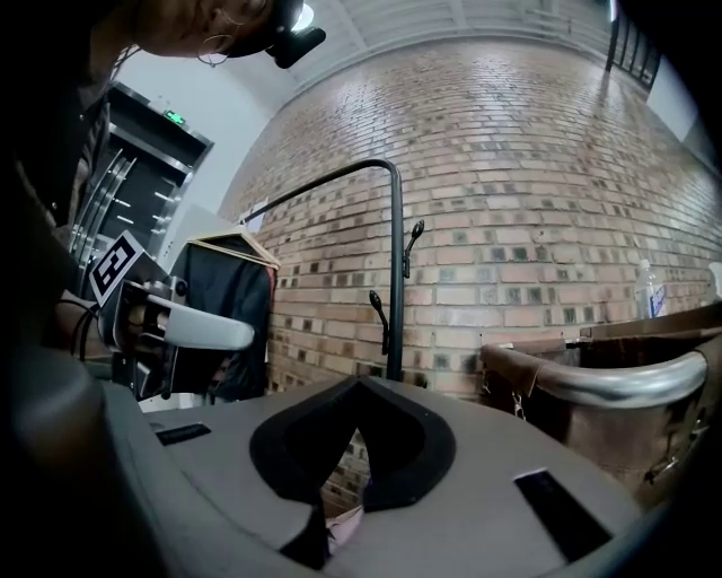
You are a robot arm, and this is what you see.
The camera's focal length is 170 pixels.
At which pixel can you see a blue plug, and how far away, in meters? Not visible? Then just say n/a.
n/a
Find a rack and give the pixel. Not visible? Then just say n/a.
394,272
